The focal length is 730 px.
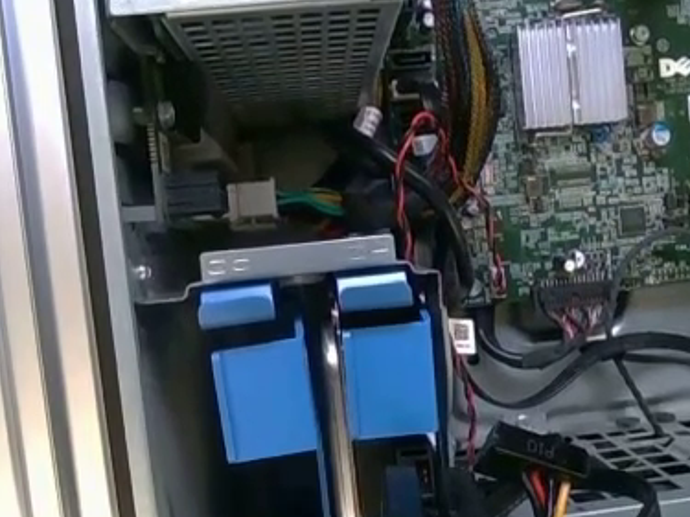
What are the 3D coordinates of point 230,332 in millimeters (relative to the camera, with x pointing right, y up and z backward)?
(-26, -17, -169)

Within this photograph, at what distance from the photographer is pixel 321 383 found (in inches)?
6.94

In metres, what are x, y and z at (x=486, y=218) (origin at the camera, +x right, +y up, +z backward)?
(0.060, 0.017, -0.308)

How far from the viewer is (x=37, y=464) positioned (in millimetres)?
328

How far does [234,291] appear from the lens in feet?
0.544

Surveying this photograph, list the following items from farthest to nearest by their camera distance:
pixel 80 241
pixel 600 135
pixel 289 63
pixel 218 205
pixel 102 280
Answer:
pixel 80 241
pixel 600 135
pixel 289 63
pixel 218 205
pixel 102 280

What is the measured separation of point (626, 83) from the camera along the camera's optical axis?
0.310 metres

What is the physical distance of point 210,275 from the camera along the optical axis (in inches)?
6.57

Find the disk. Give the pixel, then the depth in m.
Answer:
(385, 361), 0.169 m

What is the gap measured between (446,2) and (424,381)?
132 millimetres

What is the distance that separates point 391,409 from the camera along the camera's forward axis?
0.170 meters

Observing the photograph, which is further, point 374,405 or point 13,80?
point 13,80

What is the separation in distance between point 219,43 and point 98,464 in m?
0.224

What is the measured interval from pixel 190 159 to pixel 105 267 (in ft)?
0.168

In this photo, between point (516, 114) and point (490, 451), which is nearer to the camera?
point (490, 451)

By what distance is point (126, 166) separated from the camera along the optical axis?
0.566 ft

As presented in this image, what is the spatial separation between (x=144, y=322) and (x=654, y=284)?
234 mm

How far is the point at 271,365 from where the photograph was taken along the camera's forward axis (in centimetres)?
16.8
